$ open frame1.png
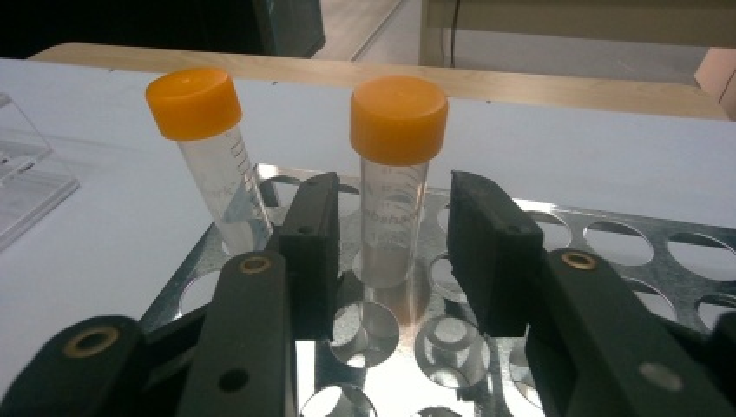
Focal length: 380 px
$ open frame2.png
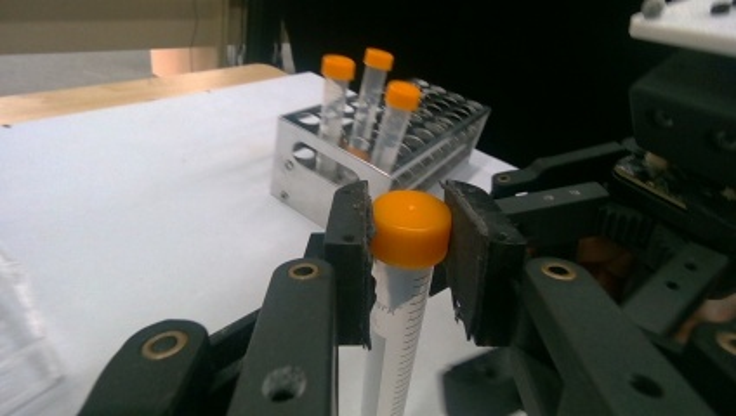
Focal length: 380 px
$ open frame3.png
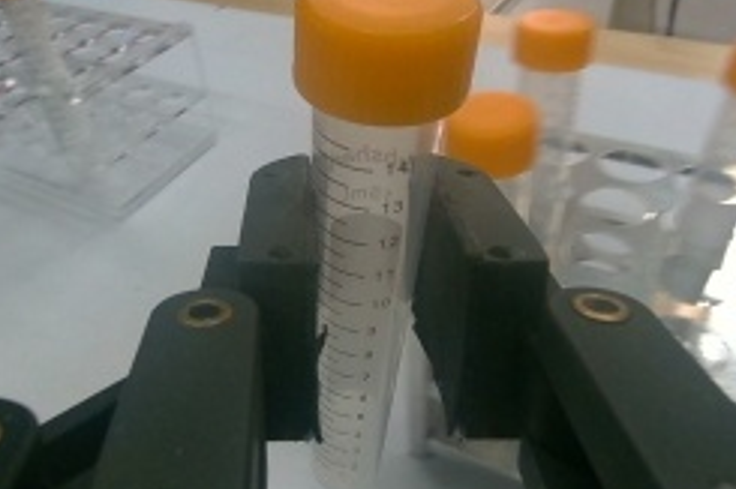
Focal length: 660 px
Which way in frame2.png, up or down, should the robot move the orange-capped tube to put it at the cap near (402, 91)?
up
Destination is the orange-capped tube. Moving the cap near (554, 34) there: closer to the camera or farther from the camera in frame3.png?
closer
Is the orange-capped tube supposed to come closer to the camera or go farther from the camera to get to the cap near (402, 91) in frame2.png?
farther
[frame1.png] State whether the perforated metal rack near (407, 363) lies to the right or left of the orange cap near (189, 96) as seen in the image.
right
